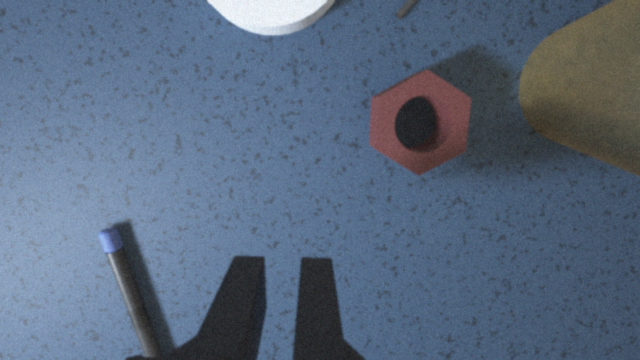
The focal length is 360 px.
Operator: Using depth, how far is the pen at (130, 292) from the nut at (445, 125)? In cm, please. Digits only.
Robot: 17.2
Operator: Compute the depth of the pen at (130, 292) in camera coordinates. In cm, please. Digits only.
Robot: 17.9
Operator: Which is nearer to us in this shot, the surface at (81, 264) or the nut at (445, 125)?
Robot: nut at (445, 125)
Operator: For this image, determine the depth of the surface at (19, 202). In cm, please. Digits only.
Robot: 17.6
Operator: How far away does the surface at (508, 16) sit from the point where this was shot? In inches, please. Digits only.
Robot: 6.3
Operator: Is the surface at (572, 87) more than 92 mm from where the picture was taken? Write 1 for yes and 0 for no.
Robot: 1
